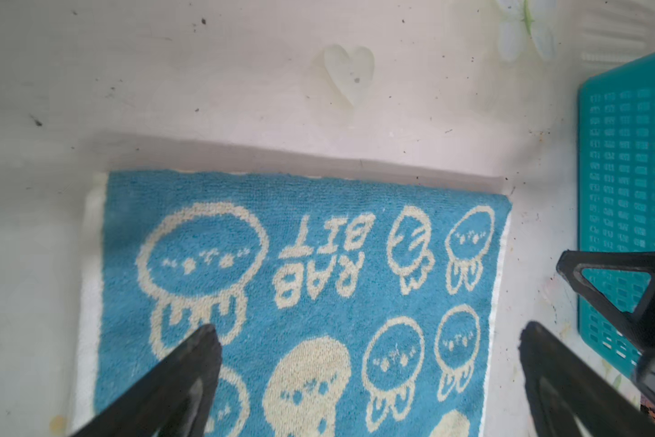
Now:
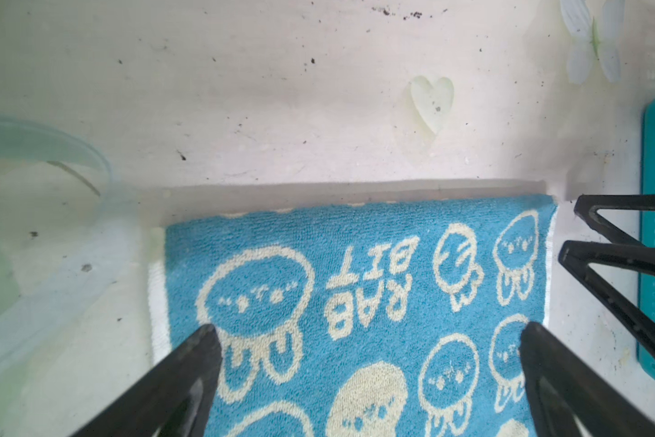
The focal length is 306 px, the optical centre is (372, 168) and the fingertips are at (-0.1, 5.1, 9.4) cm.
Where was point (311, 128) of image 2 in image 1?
[205, 95]
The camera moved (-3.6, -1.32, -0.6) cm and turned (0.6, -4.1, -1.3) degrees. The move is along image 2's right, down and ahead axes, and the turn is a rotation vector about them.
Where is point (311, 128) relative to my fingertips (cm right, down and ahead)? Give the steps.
Match in image 1: (205, 95)
Lens distortion: small
Corrected for the turn = (205, 95) rotated by (-0.6, 4.1, 1.3) degrees = (234, 97)
Parallax in x = 234 - 311 = -77 px
Pixels from centre = 234 - 372 = -138 px
Depth = (focal length * move right - pixels from centre * move ahead) / parallax = (306 * (-3.6) - (-138) * (-0.6)) / (-77) = (-1101.6 - 82.8) / (-77) = -1184.4 / (-77) = 15.4 cm
Right of the camera = (x - centre x) * depth / focal length = (311 - 372) * 15.4 / 306 = -3.1 cm
Down from the camera = (y - centre y) * depth / focal length = (128 - 168) * 15.4 / 306 = -2.0 cm
Offset = (right, down, depth) - fingertips = (-3.1, -2.0, 15.4) - (-0.1, 5.1, 9.4) = (-3.0, -7.1, 6.0) cm
Between the fingers? no
